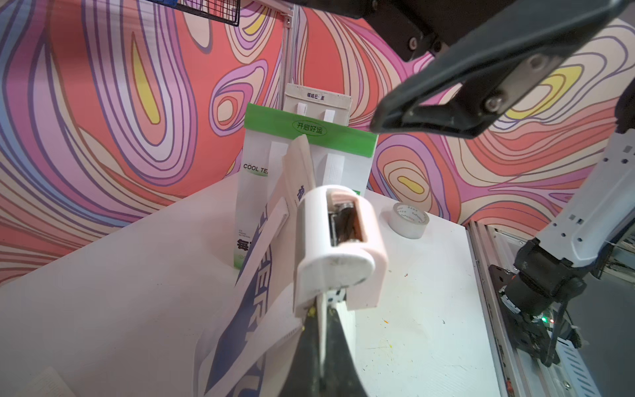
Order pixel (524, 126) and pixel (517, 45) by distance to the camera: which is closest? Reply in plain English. Checking pixel (524, 126) against pixel (517, 45), the one with less depth is pixel (517, 45).
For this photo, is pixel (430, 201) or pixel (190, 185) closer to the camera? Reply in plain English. Depth-wise, of pixel (430, 201) and pixel (190, 185), the nearer is pixel (190, 185).
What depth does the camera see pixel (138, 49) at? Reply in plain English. From where the picture was taken, pixel (138, 49) is about 0.405 m away.
